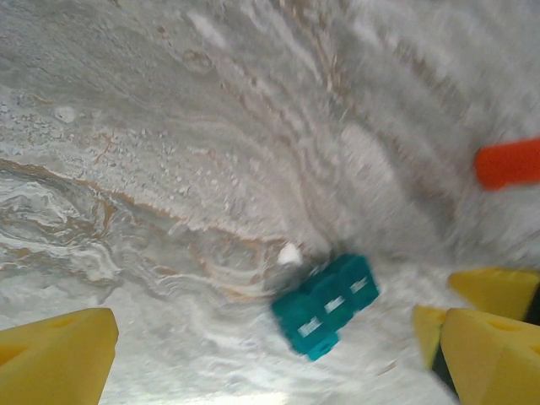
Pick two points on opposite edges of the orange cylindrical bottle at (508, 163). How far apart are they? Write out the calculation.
True span ~ 4.4 cm
Opposite edges: (505, 144), (512, 184)
Span in pixels = sqrt((512 - 505)**2 + (184 - 144)**2) = 41 px
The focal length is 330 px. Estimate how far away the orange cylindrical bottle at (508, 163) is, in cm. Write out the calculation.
Distance from the camera = focal length * true span / span in pixels = 330 * 4.4 / 41 = 35.4 cm
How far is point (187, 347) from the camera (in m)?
0.224
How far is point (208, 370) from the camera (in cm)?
22.9
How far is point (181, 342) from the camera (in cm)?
22.2
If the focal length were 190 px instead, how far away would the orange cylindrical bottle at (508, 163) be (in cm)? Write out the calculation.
Distance from the camera = focal length * true span / span in pixels = 190 * 4.4 / 41 = 20.4 cm
